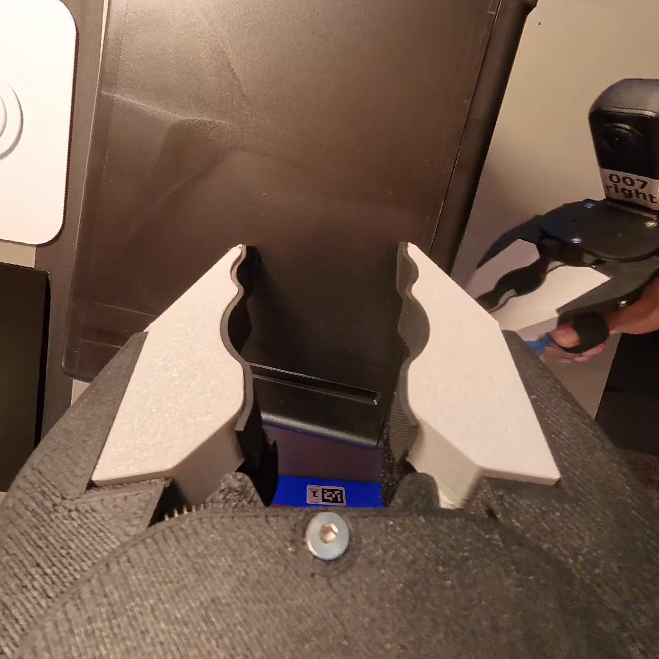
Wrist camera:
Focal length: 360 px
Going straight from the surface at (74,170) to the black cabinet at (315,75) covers 321 millimeters.
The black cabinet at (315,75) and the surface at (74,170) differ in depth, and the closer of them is the black cabinet at (315,75).
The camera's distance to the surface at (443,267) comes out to 153 millimeters.
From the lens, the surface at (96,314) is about 155 millimeters away.
